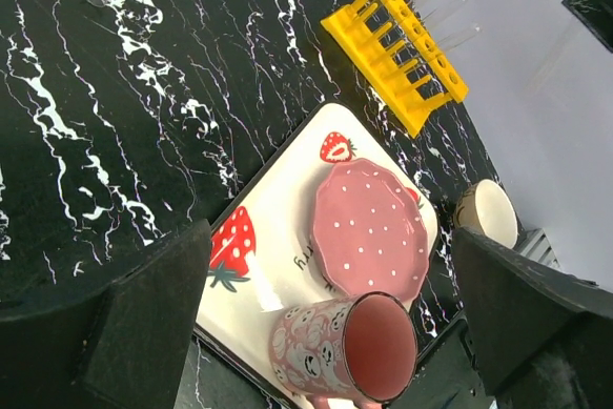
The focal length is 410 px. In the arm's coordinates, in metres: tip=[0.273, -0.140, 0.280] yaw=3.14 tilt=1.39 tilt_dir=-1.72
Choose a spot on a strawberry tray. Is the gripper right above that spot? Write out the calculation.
Strawberry tray: at (263, 273)
Going straight down, the gripper lands at: (133, 317)
Gap right in the picture ≈ 0.115 m
Gap up in the picture ≈ 0.055 m
Picture right, in the arm's axes = (cos(yaw), sin(yaw)) = (cos(3.14), sin(3.14)) = (-1.000, 0.002)
Picture up, in the arm's axes = (-sin(yaw), cos(yaw)) = (-0.002, -1.000)
Move = gap right × picture right + gap up × picture up = 0.115 × (-1.000, 0.002) + 0.055 × (-0.002, -1.000) = (-0.115, -0.055) m
Target = tip + move = (0.273, -0.140) + (-0.115, -0.055) = (0.158, -0.195) m
Distance to move = √((-0.115)² + (-0.055)²) = 0.127 m
Lined up (within 0.02 m)? 0.127 ≥ 0.02, so no
